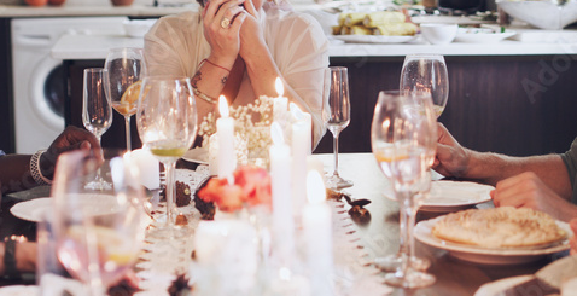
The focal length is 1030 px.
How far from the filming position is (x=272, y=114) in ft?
6.32

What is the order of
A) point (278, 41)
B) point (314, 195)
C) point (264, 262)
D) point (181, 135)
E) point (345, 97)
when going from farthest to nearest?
point (278, 41) > point (345, 97) > point (181, 135) > point (314, 195) > point (264, 262)

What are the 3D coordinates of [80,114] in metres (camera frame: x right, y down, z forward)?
(-0.75, -0.12, 3.71)

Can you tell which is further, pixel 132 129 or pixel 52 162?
pixel 132 129

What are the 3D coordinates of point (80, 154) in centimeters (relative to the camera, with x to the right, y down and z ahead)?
(-20, 1, 99)

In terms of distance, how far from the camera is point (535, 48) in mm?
3754

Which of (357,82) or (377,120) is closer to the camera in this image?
(377,120)

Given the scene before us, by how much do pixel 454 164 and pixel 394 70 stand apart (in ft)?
5.28

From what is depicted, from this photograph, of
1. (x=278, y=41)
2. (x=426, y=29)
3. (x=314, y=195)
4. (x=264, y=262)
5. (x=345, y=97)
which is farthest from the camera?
(x=426, y=29)

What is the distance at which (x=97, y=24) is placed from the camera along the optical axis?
6070 mm

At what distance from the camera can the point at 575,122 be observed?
3861 millimetres

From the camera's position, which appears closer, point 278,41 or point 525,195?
point 525,195

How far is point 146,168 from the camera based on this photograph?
1.99 metres

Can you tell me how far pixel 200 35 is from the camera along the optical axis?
3052 millimetres

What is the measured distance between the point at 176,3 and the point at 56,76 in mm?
1111

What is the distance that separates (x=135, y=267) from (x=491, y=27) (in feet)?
10.5

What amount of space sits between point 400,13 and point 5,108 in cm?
299

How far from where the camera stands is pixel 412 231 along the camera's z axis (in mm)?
1472

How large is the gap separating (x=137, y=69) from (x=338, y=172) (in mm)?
494

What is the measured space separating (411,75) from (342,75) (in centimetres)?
20

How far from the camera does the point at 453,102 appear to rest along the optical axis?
3.77 metres

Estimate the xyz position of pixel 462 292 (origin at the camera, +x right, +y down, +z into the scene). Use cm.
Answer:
(24, 20, 141)

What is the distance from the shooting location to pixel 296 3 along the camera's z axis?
709cm
